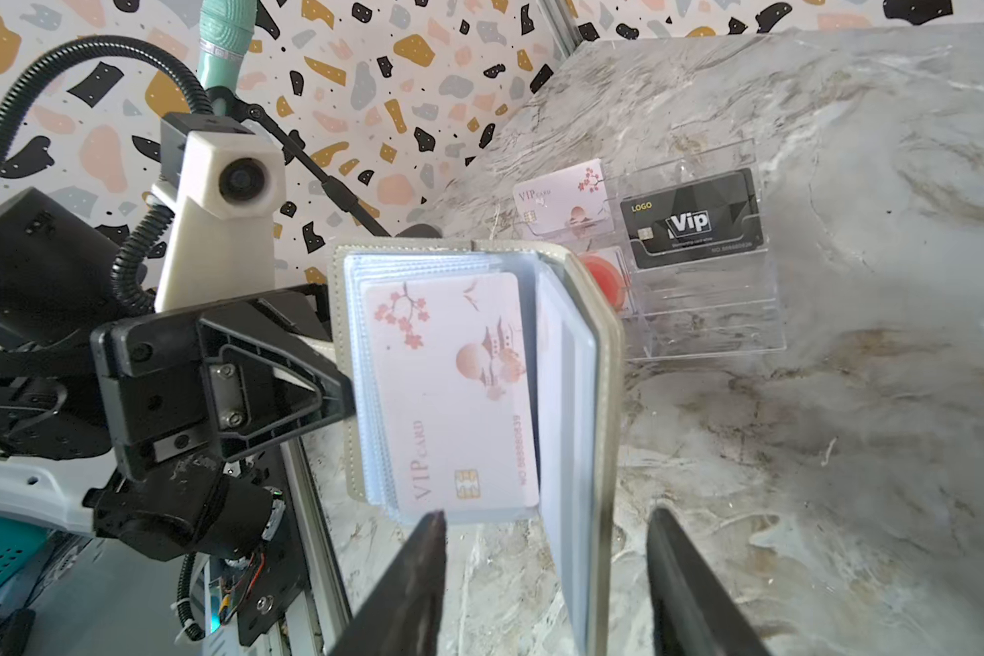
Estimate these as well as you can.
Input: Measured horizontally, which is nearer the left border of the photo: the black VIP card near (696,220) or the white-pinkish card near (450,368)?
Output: the white-pinkish card
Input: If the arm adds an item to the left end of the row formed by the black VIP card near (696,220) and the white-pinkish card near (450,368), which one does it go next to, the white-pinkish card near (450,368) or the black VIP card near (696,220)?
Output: the white-pinkish card
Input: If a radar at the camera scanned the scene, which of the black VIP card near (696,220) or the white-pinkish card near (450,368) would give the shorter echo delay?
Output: the white-pinkish card
